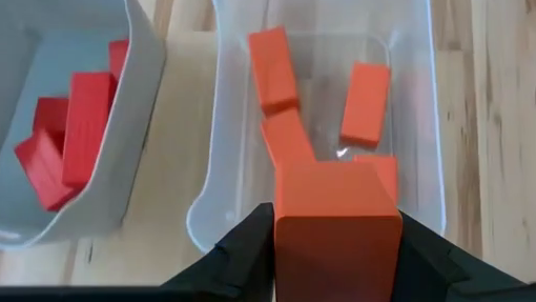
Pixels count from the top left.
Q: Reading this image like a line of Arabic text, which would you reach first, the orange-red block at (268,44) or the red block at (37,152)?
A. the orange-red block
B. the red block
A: A.
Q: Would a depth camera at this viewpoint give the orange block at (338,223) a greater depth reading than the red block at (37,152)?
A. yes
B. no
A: B.
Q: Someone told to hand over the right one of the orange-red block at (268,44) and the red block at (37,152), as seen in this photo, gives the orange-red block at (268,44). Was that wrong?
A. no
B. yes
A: A.
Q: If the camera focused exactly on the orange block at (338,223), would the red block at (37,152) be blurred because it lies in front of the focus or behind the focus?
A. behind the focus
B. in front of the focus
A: A.
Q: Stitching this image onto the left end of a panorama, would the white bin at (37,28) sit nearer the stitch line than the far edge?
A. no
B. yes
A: A.
